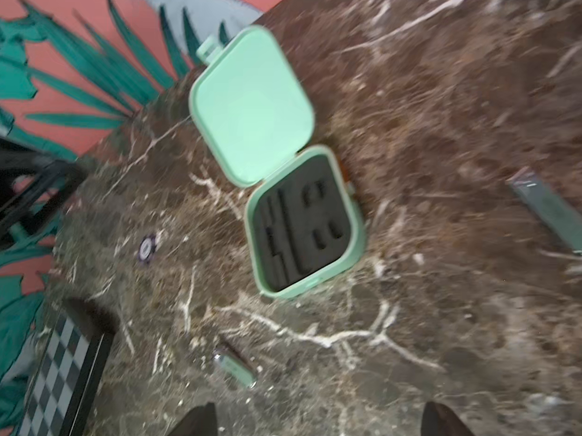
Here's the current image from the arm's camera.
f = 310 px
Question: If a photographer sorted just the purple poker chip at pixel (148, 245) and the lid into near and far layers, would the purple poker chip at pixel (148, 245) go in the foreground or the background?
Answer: The background

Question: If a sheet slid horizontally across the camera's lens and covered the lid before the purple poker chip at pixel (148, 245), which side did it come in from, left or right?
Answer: Right

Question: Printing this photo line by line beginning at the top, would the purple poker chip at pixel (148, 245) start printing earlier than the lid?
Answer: No

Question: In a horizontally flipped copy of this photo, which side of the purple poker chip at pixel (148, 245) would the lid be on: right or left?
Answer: Left

